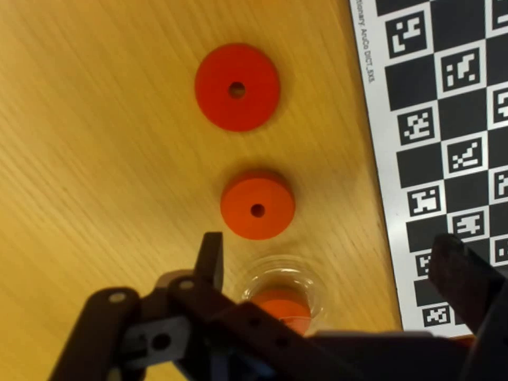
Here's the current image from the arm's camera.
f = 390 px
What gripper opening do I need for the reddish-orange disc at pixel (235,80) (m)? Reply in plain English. I'd estimate 0.036 meters.
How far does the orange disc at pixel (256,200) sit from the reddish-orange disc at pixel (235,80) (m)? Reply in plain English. They're about 0.057 meters apart.
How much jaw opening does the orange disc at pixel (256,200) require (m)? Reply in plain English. Best guess: 0.036 meters.
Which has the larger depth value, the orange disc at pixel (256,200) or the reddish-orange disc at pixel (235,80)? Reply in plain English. The orange disc, it's more distant.
